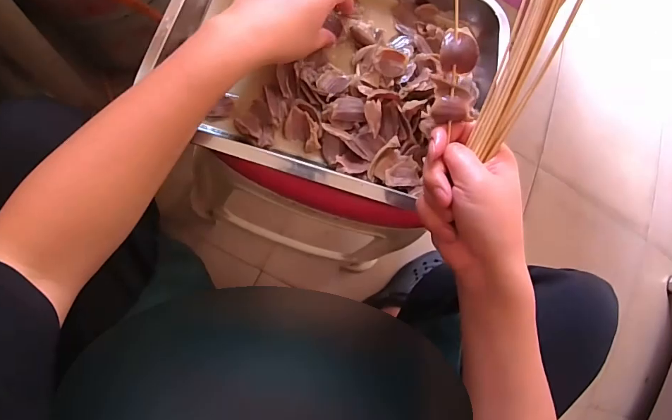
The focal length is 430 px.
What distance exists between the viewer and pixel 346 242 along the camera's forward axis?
0.903 meters

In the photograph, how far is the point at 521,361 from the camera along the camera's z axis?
1.006 ft

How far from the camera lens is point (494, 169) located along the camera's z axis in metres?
0.309

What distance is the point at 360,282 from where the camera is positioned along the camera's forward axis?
0.912 metres

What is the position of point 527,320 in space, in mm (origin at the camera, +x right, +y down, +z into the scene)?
(151, 90, 309)

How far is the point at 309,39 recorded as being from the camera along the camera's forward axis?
0.356m

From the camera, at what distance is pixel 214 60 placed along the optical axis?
29.1 centimetres

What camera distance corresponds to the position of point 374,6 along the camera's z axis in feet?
1.491

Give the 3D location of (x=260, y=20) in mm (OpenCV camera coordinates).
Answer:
(-57, -150, 317)

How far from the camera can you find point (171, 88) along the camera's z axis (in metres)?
0.275

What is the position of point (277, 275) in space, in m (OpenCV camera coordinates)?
(-0.117, 0.136, 0.888)

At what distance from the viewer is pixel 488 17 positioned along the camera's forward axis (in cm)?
43.8
